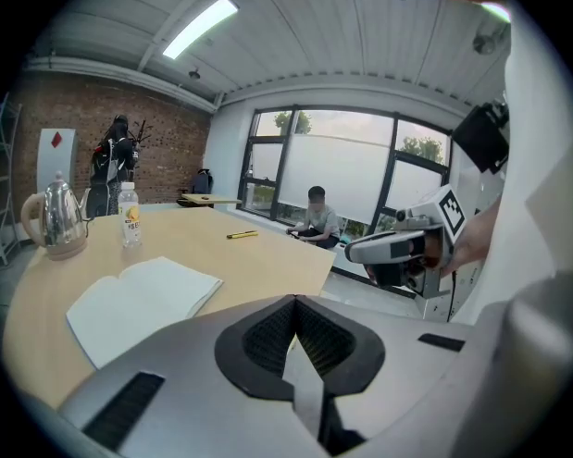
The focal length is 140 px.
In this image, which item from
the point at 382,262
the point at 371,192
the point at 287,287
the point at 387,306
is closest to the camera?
the point at 382,262

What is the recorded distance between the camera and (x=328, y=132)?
6.070ft

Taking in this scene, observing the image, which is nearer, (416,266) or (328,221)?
(416,266)

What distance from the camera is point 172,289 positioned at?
0.742 ft

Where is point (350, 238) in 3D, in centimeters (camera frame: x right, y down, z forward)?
(95.8, 14.0, 198.3)

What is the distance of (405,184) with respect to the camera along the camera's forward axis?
150.2cm

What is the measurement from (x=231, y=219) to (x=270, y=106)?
2.669m

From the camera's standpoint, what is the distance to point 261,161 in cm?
254.0

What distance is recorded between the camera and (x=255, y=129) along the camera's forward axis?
244.3cm

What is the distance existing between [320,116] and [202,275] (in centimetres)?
257.5

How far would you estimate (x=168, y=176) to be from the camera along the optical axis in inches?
89.48

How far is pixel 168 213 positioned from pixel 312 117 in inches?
94.11

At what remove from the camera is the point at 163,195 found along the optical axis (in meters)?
2.291

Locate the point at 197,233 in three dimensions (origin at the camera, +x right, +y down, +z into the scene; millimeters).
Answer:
(-360, 19, 518)

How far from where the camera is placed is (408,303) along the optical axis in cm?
143.1

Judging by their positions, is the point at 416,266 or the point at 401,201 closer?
the point at 416,266

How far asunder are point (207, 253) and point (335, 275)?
195.3 cm

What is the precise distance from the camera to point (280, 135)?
2260mm

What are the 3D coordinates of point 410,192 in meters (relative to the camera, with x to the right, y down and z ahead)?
(1.687, -0.497, 1.491)

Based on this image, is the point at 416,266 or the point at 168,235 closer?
the point at 416,266

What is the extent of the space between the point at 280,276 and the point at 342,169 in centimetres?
197.7

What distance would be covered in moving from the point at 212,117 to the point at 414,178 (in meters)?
4.097

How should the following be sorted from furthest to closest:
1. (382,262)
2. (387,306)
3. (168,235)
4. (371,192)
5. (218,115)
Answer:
(218,115) > (371,192) > (387,306) > (168,235) > (382,262)
